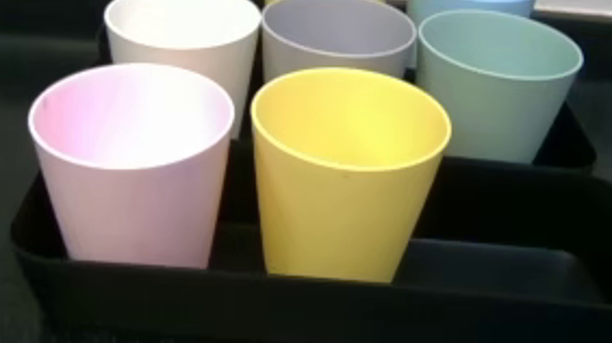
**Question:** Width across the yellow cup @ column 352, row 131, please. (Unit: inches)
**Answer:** Around 2.5 in, I'd say.

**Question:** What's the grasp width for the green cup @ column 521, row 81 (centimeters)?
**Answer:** Best guess: 6.8 cm.

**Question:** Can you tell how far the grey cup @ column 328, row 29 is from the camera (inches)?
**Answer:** Maybe 14.6 in.

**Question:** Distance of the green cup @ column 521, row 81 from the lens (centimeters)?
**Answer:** Around 31.3 cm.

